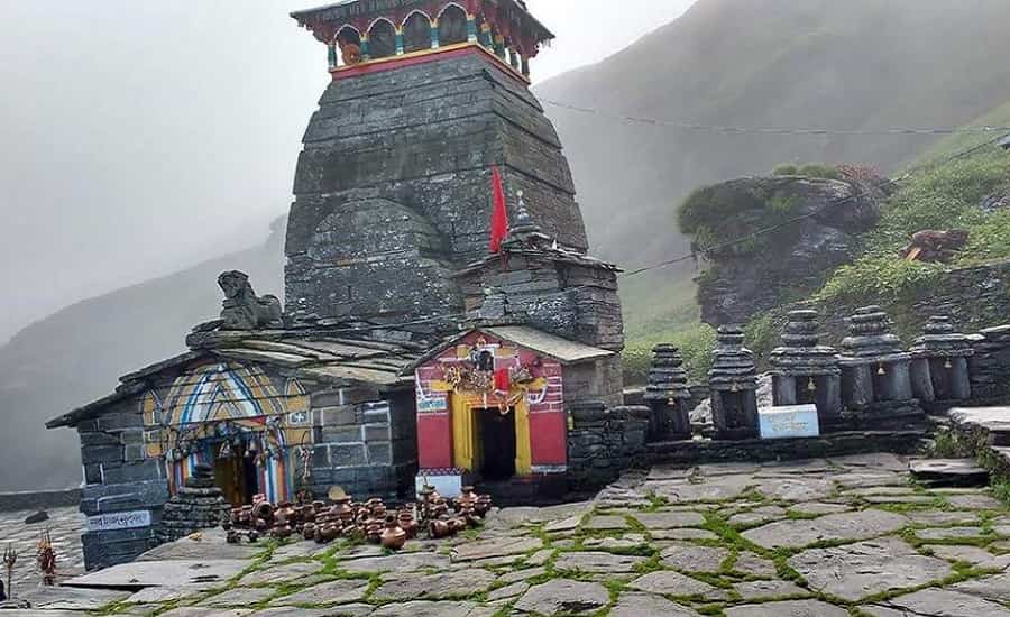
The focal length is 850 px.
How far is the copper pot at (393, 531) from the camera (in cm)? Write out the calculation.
Edge pixels: (392, 515), (392, 550)
Real span: about 31.2 cm
Apparent span = 550 - 515 = 35 px
Depth = focal length * real span / apparent span = 850 * 31.2 / 35 = 757.7 cm
